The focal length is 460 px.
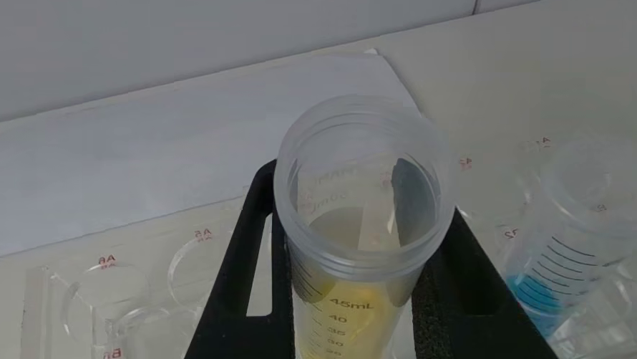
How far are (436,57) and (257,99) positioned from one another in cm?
13.7

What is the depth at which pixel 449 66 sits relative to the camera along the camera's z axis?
33.9 cm

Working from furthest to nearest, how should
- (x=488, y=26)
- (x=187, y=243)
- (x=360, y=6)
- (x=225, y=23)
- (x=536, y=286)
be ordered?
(x=488, y=26)
(x=360, y=6)
(x=225, y=23)
(x=187, y=243)
(x=536, y=286)

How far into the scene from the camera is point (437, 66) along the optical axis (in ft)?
1.114

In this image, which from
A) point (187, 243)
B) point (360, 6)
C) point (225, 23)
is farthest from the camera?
point (360, 6)

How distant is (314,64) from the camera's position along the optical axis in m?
0.338

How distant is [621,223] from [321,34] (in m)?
0.270

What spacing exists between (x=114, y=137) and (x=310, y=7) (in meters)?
0.162

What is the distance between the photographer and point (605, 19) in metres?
0.372

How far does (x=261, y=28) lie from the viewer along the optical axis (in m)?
0.329

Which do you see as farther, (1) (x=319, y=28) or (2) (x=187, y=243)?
(1) (x=319, y=28)

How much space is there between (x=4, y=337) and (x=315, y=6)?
0.275 m

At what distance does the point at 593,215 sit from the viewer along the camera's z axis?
0.122 metres

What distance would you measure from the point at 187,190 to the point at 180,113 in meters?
0.065

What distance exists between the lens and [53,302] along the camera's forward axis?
6.45 inches

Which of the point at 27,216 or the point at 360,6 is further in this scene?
the point at 360,6

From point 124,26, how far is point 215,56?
6.4 cm

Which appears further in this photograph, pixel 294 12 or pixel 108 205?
pixel 294 12

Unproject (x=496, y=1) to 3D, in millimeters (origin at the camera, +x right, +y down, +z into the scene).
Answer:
(143, -144, 377)

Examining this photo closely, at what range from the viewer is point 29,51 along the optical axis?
0.946ft

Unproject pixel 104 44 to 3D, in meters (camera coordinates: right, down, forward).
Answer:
(-0.141, -0.089, 0.300)

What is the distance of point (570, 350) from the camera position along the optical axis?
0.711ft

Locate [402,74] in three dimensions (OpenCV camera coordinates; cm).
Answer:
(6.0, -7.5, 33.5)
